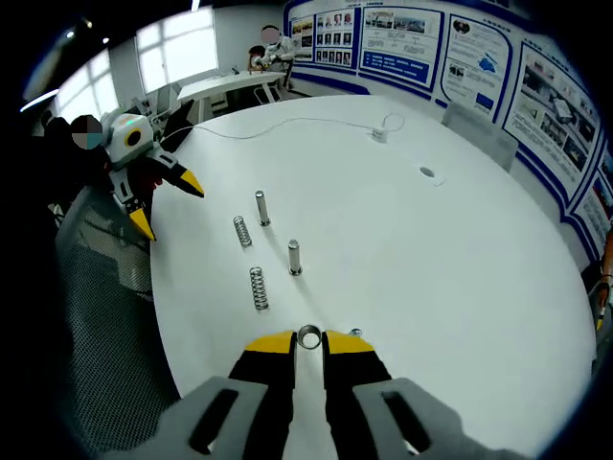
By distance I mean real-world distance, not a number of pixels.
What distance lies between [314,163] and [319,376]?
382 mm

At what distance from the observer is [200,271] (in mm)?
250

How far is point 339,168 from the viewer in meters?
0.402

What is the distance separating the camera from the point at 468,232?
305 mm

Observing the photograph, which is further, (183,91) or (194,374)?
(183,91)

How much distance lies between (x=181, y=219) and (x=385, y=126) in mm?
659

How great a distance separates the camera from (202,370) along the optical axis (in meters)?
0.170

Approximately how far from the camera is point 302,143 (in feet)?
1.549

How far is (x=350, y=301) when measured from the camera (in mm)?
232

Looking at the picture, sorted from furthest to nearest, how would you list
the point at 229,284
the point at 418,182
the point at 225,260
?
the point at 418,182, the point at 225,260, the point at 229,284

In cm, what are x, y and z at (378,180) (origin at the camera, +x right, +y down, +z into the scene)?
(13.8, -11.3, 38.0)

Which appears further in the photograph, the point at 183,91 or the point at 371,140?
the point at 183,91

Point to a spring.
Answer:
[308, 337]

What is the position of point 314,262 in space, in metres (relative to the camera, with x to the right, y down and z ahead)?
(0.006, 0.034, 0.266)

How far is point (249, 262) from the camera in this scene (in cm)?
26.3

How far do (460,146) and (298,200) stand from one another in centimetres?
73.2

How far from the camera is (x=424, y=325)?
20.9 centimetres

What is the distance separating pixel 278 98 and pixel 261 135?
202.7cm
